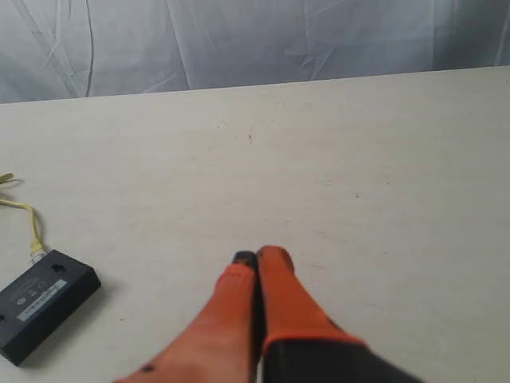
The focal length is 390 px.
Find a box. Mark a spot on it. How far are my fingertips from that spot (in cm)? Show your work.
Where the fingertips would meet: pixel (259, 286), depth ≈ 12.0 cm
Box: pixel (44, 305), depth ≈ 31.5 cm
Ahead = object depth - fingertip depth = 31.5 - 12.0 = 19.5 cm
Right of the fingertips ≈ -16.9 cm
Down from the fingertips ≈ 6.9 cm
Distance = sqrt(ahead^2 + right^2 + down^2) = sqrt(19.5^2 + (-16.9)^2 + 6.9^2) = 26.7 cm
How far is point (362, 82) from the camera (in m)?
0.64
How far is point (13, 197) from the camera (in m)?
0.49
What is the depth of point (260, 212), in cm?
41.3
